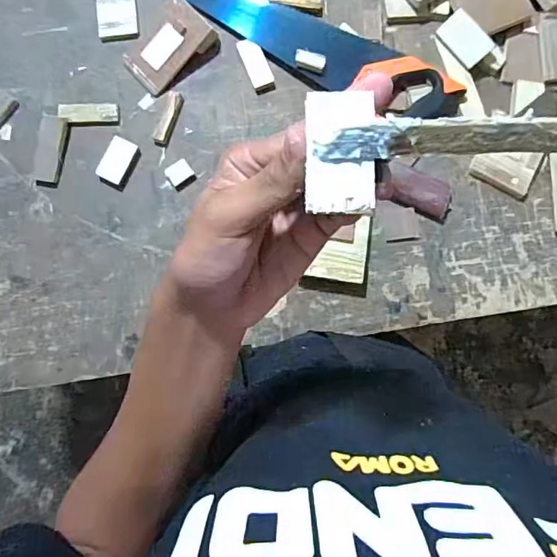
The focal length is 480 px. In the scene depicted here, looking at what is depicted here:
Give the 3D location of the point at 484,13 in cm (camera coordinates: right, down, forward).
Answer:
(31.6, -40.8, 70.4)

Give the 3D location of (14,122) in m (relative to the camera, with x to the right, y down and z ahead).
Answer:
(-0.399, -0.236, 0.695)

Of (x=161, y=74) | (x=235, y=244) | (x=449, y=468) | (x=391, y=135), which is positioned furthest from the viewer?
(x=161, y=74)

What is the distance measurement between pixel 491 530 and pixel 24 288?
0.658 meters

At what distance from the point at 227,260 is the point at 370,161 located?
0.273ft

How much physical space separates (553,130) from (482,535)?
192 millimetres

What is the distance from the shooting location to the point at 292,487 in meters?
0.297

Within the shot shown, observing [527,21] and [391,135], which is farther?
[527,21]

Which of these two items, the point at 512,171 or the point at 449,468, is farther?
the point at 512,171

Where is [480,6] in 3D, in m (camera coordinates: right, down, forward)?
(0.311, -0.419, 0.702)

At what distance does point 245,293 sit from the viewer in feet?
0.890

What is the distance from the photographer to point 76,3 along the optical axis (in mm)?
691

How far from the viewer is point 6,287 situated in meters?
0.699

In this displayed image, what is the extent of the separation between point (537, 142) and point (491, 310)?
58.4 cm

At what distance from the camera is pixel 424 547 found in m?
0.248

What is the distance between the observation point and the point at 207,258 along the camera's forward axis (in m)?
0.232

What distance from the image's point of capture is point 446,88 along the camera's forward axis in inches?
27.23

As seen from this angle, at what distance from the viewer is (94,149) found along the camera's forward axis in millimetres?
692

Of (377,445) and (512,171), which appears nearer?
(377,445)

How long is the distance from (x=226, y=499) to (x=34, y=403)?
148.1 centimetres

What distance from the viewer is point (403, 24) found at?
714 millimetres

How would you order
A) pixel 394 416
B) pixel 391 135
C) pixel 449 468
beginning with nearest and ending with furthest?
pixel 391 135 → pixel 449 468 → pixel 394 416

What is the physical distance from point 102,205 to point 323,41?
0.412 meters
